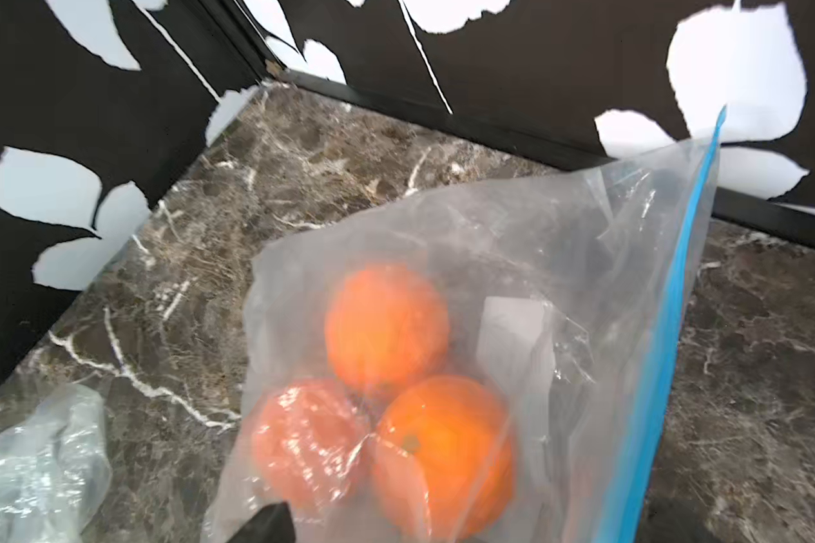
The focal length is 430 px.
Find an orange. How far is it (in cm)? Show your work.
Position in the image: (444, 451)
Opposite edges: (374, 454), (515, 461)
Size in the image = sqrt((515 - 374)^2 + (461 - 454)^2) = 141 px
Physical size ≈ 7.3 cm
Distance = focal length * physical size / size in the image = 430 * 7.3 / 141 = 22.3 cm
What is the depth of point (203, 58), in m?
0.522
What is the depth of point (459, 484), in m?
0.207
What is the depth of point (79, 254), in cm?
49.3
